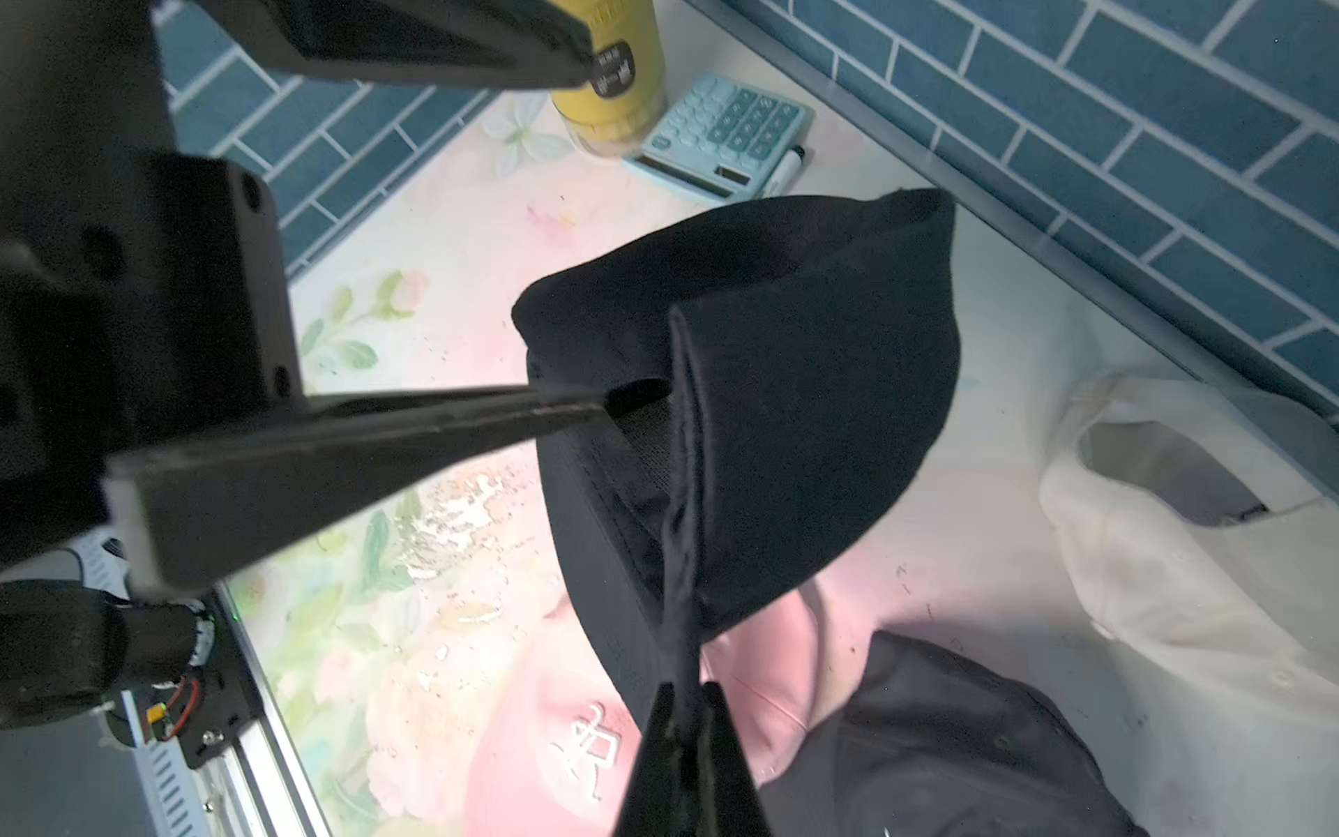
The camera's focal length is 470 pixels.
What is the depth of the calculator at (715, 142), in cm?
44.8
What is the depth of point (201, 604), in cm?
43.7
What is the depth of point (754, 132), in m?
0.430
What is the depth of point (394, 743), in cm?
38.7
